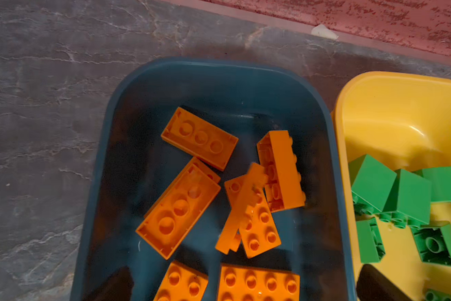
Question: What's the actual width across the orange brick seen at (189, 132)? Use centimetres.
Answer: The width across the orange brick seen at (189, 132) works out to 3.2 cm.

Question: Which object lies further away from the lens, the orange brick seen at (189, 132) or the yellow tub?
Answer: Of the orange brick seen at (189, 132) and the yellow tub, the more distant from the viewpoint is the yellow tub.

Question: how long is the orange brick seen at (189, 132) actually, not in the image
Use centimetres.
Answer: In the real world, the longest dimension of the orange brick seen at (189, 132) is about 6.4 cm.

